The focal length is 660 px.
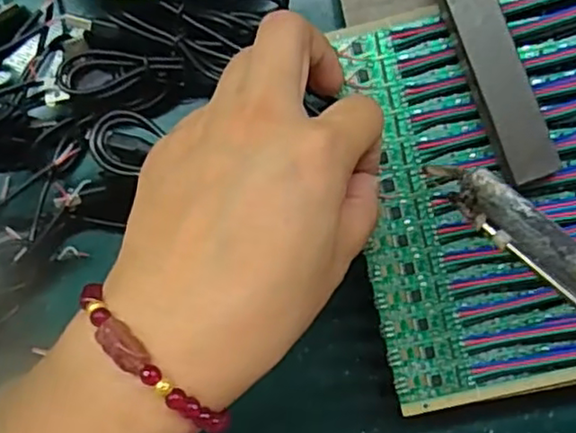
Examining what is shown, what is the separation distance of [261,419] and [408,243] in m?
0.109

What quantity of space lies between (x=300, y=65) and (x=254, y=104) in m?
0.030

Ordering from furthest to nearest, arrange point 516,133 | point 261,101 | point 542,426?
point 542,426 → point 516,133 → point 261,101

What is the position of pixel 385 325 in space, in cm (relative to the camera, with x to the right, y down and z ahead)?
(4.1, 4.6, 27.4)

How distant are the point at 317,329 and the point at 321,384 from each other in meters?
0.026

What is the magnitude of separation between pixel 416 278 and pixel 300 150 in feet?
0.323

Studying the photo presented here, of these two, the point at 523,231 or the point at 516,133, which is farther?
the point at 516,133

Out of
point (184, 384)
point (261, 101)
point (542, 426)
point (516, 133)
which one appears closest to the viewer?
point (184, 384)

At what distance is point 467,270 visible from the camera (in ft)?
0.895

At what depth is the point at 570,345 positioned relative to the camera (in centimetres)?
26.4

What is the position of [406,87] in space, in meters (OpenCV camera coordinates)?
(0.050, -0.055, 0.280)

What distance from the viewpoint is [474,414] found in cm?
29.7

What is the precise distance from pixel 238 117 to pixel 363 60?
0.298 ft

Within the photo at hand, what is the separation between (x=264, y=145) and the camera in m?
0.205

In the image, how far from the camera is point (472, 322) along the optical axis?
0.271 m

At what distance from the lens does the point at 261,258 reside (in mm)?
195

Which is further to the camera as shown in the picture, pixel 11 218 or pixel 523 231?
pixel 11 218

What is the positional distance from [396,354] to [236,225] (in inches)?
4.37

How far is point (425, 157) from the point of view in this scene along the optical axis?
0.913ft

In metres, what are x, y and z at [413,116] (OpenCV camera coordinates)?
(0.053, -0.043, 0.279)

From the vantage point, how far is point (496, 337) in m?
0.270

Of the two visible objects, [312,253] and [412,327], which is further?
[412,327]

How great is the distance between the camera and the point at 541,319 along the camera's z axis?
26.8 cm
